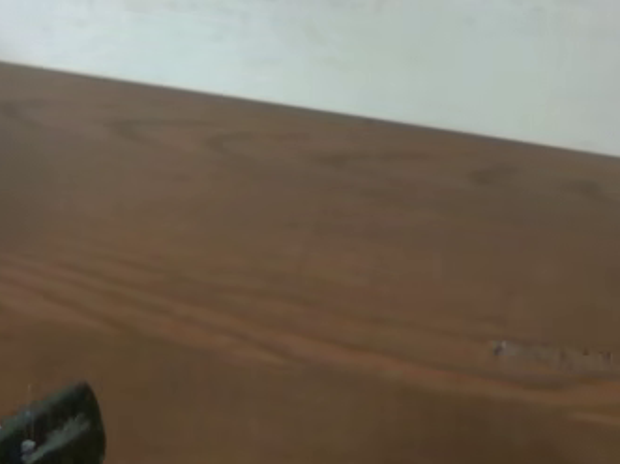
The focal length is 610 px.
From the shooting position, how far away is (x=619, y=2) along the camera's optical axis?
1.616 ft

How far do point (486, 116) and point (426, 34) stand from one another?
99mm

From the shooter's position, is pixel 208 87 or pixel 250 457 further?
pixel 208 87

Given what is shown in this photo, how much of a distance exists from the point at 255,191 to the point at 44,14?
34.1cm

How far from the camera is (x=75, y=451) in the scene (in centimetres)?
9.1

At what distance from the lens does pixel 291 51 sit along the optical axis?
0.60 meters

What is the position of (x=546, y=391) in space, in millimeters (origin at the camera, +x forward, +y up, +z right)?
(312, -86, 127)

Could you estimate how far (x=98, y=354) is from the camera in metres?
0.34

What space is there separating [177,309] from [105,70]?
395 millimetres

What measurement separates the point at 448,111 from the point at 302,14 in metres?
0.17

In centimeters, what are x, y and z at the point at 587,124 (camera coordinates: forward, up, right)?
(55.5, 10.4, 26.8)

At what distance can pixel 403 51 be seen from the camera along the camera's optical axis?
1.868ft

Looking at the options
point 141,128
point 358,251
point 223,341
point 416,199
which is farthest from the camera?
point 141,128

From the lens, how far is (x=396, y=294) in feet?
1.25

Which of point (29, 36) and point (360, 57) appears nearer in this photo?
point (360, 57)

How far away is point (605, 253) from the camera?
42.1cm

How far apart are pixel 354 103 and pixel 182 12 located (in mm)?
189

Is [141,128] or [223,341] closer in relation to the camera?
[223,341]

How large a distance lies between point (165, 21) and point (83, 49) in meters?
0.10

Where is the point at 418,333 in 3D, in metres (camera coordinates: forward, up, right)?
(0.350, -0.060, 0.064)

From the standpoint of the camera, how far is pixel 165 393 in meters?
0.32

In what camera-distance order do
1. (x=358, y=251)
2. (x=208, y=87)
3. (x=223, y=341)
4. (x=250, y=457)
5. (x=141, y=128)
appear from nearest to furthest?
(x=250, y=457) < (x=223, y=341) < (x=358, y=251) < (x=141, y=128) < (x=208, y=87)

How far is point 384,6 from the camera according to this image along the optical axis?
1.816ft
